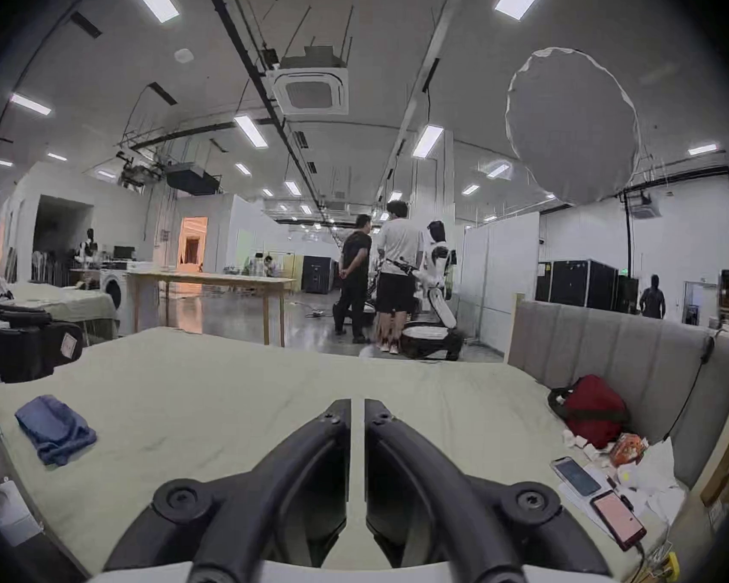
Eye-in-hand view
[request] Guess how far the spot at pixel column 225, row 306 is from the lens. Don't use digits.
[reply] four hundred eighty-nine centimetres
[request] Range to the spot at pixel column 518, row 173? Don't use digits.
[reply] six hundred thirty-one centimetres
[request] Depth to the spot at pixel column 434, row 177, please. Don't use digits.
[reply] five hundred eighty-three centimetres
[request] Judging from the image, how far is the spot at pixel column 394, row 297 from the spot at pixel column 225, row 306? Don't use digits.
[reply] four hundred sixteen centimetres
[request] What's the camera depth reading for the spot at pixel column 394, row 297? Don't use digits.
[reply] two hundred fifty-eight centimetres
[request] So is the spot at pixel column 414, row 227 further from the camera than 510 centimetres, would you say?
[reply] no
